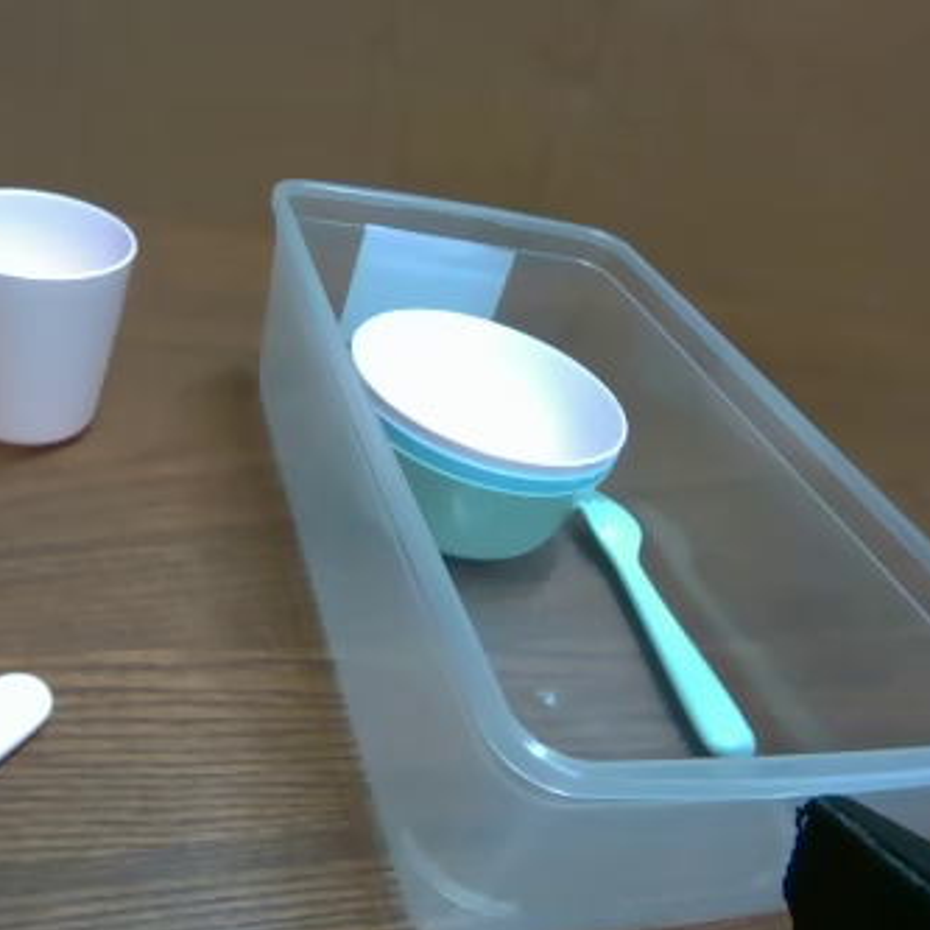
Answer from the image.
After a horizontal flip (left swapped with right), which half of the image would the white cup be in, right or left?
right
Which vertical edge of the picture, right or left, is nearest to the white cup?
left
